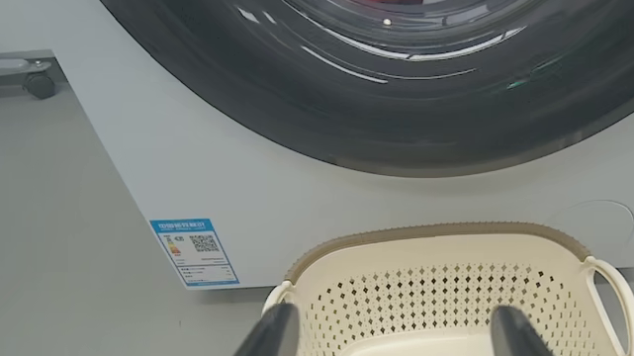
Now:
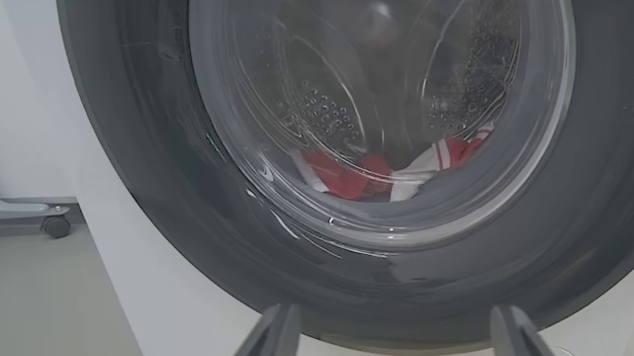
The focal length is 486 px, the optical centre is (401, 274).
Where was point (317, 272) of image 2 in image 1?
[333, 98]
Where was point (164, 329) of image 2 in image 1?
[159, 181]
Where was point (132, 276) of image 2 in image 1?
[111, 114]
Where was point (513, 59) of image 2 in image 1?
out of view
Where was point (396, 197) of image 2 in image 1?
out of view
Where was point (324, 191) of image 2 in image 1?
out of view
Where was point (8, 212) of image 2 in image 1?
out of view
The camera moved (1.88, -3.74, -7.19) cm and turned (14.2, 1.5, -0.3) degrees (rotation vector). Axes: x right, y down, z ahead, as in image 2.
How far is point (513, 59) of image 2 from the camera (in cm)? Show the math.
Match in image 1: out of view, so can't triangulate
Estimated depth ~ 41.8 cm
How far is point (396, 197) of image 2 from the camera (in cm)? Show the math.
Match in image 1: out of view, so can't triangulate
Estimated depth ~ 49.2 cm
